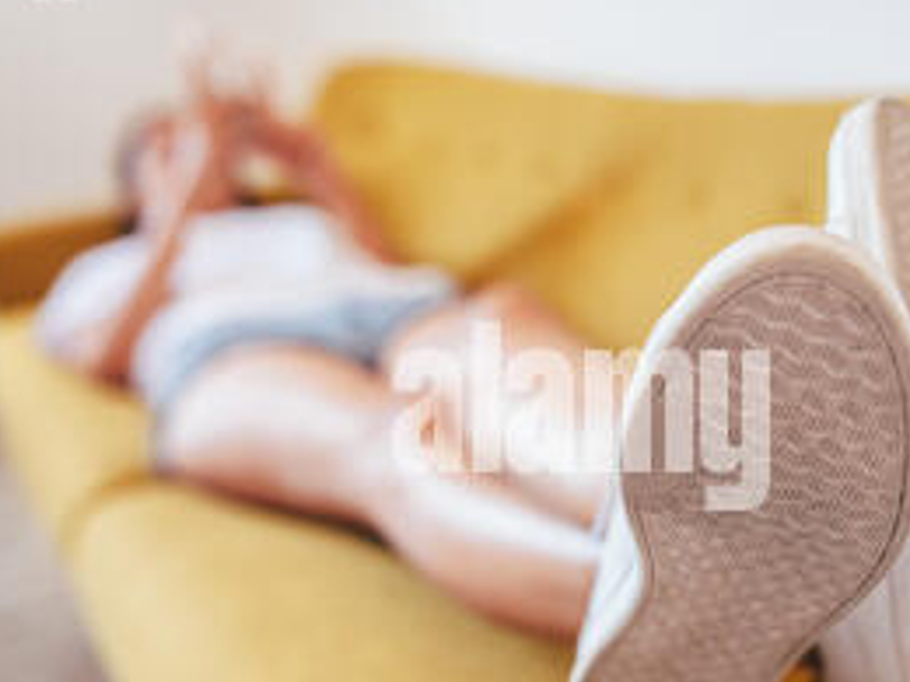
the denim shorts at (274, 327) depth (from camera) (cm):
129.2
